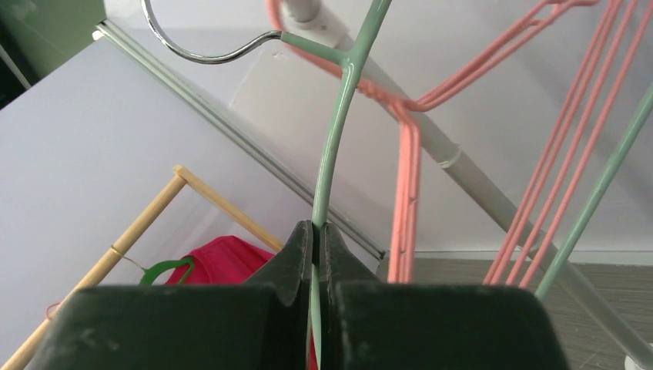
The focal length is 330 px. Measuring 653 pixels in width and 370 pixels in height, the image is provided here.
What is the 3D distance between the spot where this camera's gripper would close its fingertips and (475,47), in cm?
33.4

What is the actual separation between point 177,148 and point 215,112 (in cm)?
13.2

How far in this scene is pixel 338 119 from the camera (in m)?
0.134

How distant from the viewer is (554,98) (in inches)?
14.47

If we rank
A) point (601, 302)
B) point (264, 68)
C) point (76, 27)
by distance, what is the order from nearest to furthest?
point (601, 302)
point (264, 68)
point (76, 27)

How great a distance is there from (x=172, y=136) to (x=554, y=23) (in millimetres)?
786

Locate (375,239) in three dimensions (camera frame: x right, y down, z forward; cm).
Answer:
(15.3, 14.5, 96.6)

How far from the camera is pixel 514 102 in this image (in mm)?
399

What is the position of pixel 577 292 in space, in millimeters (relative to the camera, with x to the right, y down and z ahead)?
(242, 98, 314)

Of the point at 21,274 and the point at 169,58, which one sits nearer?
the point at 21,274

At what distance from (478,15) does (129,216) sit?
0.765 meters

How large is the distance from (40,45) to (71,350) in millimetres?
2353

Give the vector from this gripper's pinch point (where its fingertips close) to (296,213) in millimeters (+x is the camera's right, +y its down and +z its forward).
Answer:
(-69, 50, 790)

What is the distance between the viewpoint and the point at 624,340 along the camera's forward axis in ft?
1.098

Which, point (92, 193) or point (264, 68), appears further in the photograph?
point (92, 193)

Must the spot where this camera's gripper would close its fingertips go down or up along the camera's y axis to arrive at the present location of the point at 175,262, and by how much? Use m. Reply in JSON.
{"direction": "down", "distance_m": 0.135}

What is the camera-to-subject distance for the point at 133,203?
0.760m

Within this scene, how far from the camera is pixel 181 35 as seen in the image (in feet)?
2.255

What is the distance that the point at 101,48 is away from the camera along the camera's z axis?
31.20 inches

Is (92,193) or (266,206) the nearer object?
(92,193)

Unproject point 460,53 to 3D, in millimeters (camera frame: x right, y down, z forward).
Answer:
(162, -158, 387)

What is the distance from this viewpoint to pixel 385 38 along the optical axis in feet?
1.405

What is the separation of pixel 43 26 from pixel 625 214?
223.5 cm

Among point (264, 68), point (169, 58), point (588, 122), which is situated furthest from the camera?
point (169, 58)

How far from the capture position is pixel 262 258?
2.738 feet

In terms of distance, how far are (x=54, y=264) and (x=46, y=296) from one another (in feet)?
0.202

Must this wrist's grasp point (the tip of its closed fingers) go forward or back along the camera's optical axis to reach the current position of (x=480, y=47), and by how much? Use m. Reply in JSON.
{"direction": "forward", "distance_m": 0.219}
